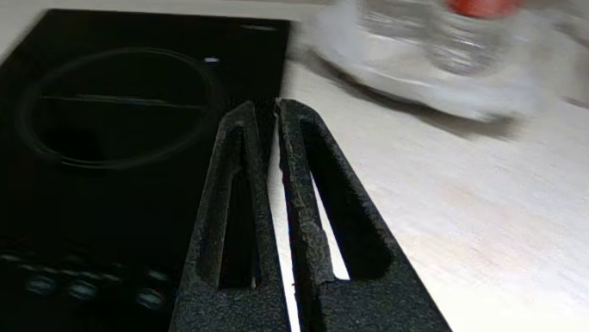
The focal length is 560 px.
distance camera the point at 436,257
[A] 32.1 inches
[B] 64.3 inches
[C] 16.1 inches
[C]
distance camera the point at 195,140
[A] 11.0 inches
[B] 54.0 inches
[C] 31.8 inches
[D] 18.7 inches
[D]
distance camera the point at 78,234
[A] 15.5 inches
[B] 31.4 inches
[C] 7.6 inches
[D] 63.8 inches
[A]
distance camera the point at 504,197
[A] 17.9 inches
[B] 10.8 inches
[A]
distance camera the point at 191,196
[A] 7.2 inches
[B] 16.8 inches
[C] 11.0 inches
[B]
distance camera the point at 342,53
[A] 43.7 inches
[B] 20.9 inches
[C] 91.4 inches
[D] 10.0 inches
[B]
